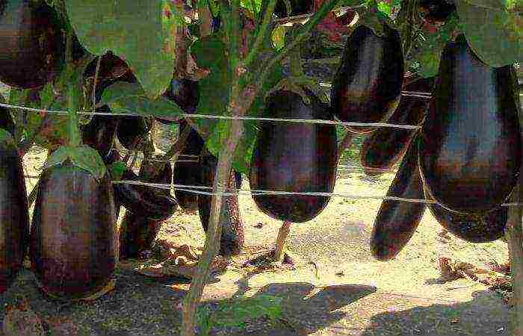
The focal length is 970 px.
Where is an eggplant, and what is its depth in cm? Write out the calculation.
Position in the image: (470, 133)
Edge pixels: (464, 37), (470, 212)
Size in pixels = sqrt((470 - 464)^2 + (212 - 37)^2) = 175 px
Real size: about 17.9 cm
Distance = focal length * real size / size in pixels = 970 * 17.9 / 175 = 99.2 cm
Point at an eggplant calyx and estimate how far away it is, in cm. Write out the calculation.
Position in the image: (78, 159)
Edge pixels: (49, 155), (104, 164)
Size in pixels = sqrt((104 - 49)^2 + (164 - 155)^2) = 56 px
Real size: about 6.2 cm
Distance = focal length * real size / size in pixels = 970 * 6.2 / 56 = 107.4 cm
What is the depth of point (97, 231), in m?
1.069
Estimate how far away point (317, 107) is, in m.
1.107
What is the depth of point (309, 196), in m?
1.090
